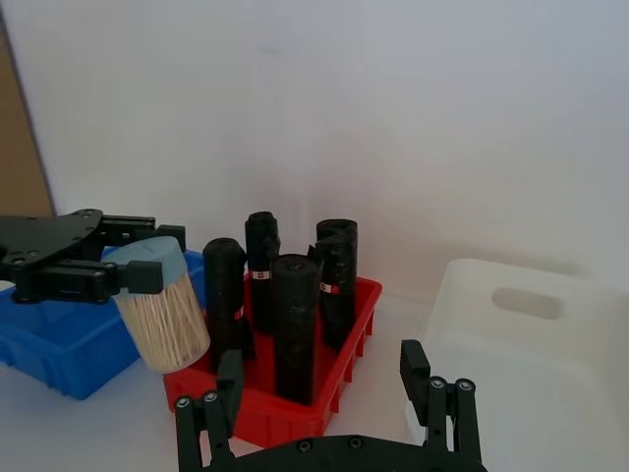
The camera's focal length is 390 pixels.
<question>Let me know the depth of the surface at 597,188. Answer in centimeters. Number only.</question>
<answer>44.8</answer>
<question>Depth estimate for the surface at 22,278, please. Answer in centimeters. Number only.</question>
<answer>20.2</answer>
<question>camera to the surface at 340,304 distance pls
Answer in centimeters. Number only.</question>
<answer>45.6</answer>
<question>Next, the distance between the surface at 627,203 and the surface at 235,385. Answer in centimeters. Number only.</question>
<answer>49.8</answer>
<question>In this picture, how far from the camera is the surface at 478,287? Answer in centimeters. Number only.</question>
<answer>47.7</answer>
